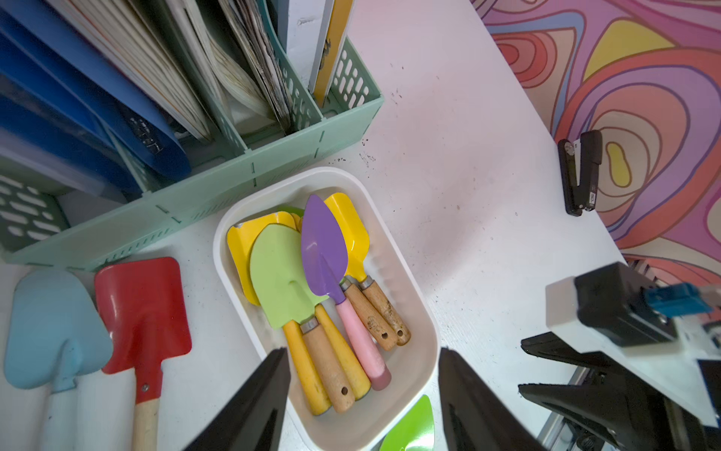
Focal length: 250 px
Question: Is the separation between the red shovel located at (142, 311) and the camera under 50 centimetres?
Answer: yes

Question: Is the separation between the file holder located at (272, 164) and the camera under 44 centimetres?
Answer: yes

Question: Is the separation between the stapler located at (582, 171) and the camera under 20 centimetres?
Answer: no

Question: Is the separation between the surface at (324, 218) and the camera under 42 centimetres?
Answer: yes

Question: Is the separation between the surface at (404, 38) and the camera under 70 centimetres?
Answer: yes

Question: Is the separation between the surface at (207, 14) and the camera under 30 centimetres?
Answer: yes

